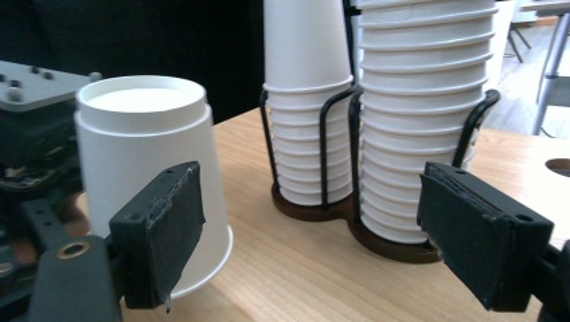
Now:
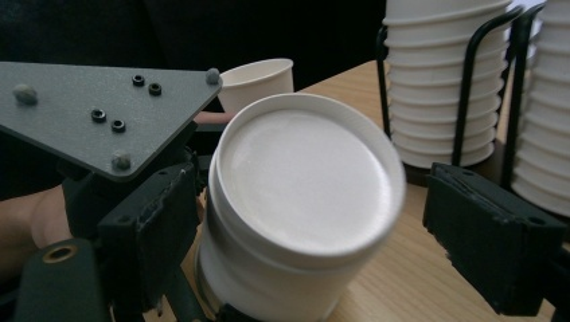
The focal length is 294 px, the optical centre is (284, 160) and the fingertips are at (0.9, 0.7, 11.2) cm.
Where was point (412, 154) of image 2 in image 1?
[293, 194]
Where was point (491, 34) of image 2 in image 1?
[336, 104]
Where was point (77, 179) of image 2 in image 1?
out of view
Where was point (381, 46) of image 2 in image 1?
[263, 103]
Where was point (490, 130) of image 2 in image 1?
[347, 175]
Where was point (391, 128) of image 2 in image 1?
[277, 171]
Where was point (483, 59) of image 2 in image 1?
[334, 122]
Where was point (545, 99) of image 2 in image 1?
[370, 158]
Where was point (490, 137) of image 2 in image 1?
[347, 180]
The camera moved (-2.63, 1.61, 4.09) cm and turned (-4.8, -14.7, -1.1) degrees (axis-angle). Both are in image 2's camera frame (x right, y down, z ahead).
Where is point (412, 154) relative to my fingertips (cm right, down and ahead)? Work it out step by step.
Match in image 1: (293, 194)
Lens distortion: small
Corrected for the turn = (293, 194) rotated by (4.8, 14.7, 1.1) degrees = (370, 171)
Parallax in x = 370 - 412 = -42 px
Pixels from centre = 370 - 284 = 86 px
Depth = (focal length · move right - pixels from centre · move ahead) / parallax = (294 · (-2.63) - 86 · 4.09) / (-42) = (-773.22 - 351.74) / (-42) = -1124.96 / (-42) = 26.8 cm
Right of the camera = (x - centre x) · depth / focal length = (412 - 284) · 26.8 / 294 = 11.7 cm
Down from the camera = (y - centre y) · depth / focal length = (154 - 160) · 26.8 / 294 = -0.5 cm
From the fingertips = (right, down, depth) - fingertips = (11.7, -0.5, 26.8) - (0.9, 0.7, 11.2) = (10.8, -1.2, 15.6) cm
Between the fingers? no
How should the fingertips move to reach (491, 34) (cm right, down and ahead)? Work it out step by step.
Match in image 1: (336, 104)
Lens distortion: small
Corrected for the turn = (336, 104) rotated by (4.8, 14.7, 1.1) degrees = (423, 74)
Parallax in x = 423 - 491 = -68 px
Pixels from centre = 423 - 284 = 139 px
Depth = (focal length · move right - pixels from centre · move ahead) / parallax = (294 · (-2.63) - 139 · 4.09) / (-68) = (-773.22 - 568.51) / (-68) = -1341.73 / (-68) = 19.7 cm
Right of the camera ≈ 14.1 cm
Down from the camera ≈ -8.6 cm
From the fingertips = (right, down, depth) - fingertips = (14.1, -8.6, 19.7) - (0.9, 0.7, 11.2) = (13.2, -9.3, 8.5) cm
Between the fingers? no
